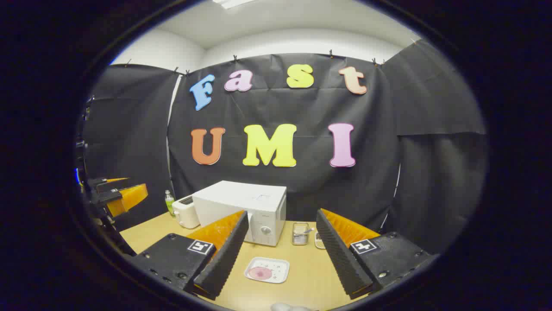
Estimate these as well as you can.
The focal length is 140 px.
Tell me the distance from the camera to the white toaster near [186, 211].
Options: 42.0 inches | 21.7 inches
21.7 inches
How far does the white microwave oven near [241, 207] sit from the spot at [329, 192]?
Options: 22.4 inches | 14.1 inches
22.4 inches
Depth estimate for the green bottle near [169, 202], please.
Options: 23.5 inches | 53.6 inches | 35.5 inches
23.5 inches
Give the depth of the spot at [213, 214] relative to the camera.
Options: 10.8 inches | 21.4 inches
21.4 inches
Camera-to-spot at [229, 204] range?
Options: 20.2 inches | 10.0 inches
20.2 inches
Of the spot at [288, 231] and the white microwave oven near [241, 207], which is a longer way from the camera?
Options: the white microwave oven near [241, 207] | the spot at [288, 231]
the spot at [288, 231]
